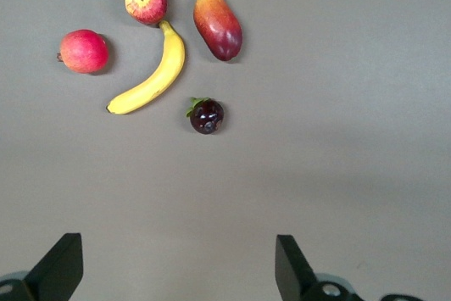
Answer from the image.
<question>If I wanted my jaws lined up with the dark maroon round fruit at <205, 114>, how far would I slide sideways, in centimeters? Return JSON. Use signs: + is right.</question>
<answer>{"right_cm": 2.0}</answer>
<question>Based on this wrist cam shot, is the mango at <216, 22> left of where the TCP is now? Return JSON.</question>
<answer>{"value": false}</answer>
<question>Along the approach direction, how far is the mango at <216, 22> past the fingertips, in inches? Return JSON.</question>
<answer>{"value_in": 15.2}</answer>
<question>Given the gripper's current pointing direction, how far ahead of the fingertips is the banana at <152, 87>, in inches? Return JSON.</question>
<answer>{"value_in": 16.3}</answer>
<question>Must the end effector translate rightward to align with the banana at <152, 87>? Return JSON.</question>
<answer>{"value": false}</answer>
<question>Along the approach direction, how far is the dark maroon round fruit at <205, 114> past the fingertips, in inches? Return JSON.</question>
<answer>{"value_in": 15.6}</answer>
